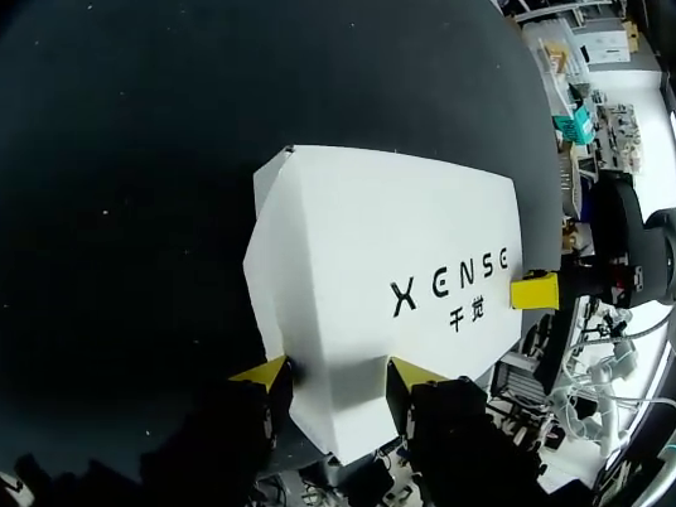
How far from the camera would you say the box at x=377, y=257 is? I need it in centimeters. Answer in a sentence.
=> The range from the camera to the box at x=377, y=257 is 10.7 cm.
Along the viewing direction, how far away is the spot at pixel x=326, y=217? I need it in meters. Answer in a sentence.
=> Measured from the camera, the spot at pixel x=326, y=217 is 0.095 m away.
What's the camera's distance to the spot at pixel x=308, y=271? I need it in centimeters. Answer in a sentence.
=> Seen from the camera, the spot at pixel x=308, y=271 lies at a depth of 9.3 cm.
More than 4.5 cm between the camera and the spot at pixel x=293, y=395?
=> yes
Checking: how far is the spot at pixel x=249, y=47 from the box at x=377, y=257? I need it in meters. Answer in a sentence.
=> The distance from the spot at pixel x=249, y=47 to the box at x=377, y=257 is 0.133 m.
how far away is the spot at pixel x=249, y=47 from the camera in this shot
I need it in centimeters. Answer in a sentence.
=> The spot at pixel x=249, y=47 appears at a camera distance of 10.8 cm.
